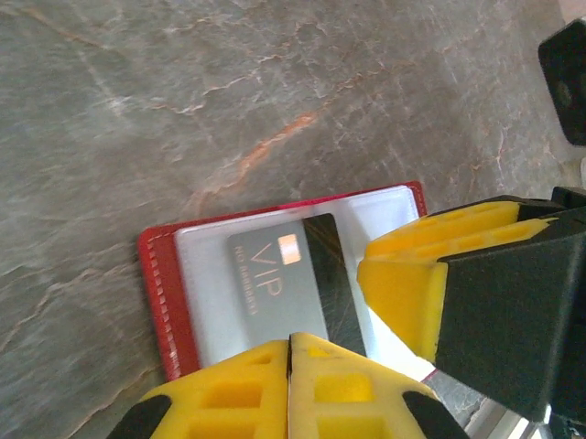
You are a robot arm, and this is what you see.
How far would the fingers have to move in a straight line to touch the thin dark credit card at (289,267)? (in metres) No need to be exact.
0.05 m
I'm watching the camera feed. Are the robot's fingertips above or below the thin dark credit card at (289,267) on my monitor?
below
